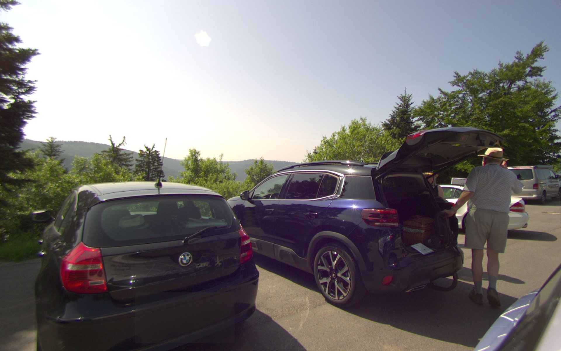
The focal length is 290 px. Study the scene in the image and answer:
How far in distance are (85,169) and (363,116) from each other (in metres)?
18.6

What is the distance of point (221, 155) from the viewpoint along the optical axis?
66.0 ft

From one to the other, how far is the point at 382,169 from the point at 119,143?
204ft

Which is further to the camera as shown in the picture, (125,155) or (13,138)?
(125,155)

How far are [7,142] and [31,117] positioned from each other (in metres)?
2.04

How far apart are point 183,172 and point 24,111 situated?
9444 millimetres

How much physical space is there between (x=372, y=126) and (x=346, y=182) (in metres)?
20.6

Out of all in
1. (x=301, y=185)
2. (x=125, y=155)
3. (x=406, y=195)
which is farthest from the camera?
(x=125, y=155)

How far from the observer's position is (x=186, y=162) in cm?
1933

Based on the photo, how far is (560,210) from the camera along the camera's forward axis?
39.7ft

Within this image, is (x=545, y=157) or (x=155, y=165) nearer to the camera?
(x=545, y=157)

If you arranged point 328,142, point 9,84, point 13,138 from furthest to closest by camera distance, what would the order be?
point 328,142 > point 9,84 > point 13,138

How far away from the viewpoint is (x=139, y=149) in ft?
193

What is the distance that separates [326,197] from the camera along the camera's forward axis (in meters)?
3.61

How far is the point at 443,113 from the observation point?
21.2m

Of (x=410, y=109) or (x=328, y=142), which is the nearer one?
(x=328, y=142)

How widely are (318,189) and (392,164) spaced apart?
140cm

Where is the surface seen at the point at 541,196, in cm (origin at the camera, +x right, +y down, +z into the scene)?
(1344, 118, 1471)

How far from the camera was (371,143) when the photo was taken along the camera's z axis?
66.2ft

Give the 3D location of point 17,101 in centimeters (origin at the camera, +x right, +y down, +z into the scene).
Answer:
(-774, -204, 866)

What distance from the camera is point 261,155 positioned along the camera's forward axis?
1324 inches

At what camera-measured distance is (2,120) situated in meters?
8.09

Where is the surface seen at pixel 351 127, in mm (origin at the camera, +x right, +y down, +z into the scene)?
(5810, -3296, 22432)
